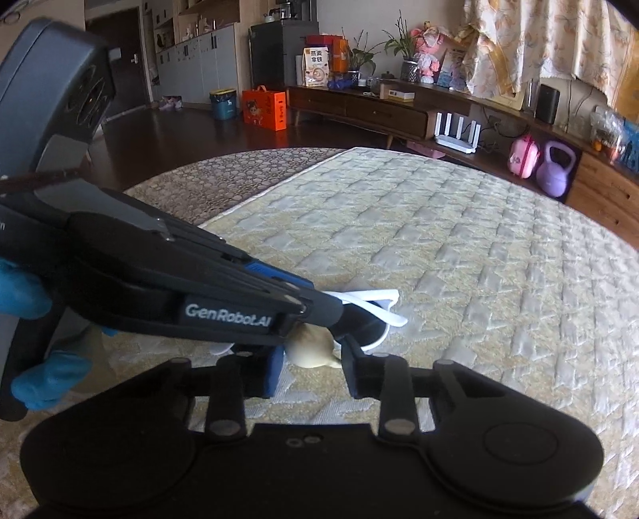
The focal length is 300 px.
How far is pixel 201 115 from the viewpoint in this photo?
106.60 inches

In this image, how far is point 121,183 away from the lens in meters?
1.649

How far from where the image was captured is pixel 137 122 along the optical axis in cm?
303.9

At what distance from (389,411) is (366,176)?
0.333 meters

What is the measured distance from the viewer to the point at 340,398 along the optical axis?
0.154 m

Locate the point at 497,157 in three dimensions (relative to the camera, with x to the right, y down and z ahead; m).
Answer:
(1.001, -0.631, 1.312)

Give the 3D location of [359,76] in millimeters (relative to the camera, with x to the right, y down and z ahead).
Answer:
(313, -1363, 1728)

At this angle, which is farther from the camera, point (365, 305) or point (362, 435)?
point (365, 305)

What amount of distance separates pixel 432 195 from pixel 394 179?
5.4 centimetres

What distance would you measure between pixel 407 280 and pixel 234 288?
0.164 m

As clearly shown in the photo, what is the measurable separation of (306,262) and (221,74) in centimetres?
307.1

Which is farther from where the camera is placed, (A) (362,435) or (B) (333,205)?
(B) (333,205)

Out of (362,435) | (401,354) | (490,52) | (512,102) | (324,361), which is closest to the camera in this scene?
(362,435)

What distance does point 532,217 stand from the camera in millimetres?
294

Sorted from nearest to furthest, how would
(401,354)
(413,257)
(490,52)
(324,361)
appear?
(324,361)
(401,354)
(413,257)
(490,52)

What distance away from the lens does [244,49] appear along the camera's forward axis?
2081mm

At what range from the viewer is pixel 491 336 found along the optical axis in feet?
0.583

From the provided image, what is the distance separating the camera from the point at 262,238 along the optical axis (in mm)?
260

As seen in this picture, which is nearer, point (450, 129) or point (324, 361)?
point (324, 361)

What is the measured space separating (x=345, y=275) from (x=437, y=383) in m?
0.150

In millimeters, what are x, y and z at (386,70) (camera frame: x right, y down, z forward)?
(489, -1358, 1625)

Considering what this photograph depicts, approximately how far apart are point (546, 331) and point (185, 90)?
4127 millimetres

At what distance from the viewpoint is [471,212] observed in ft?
0.971
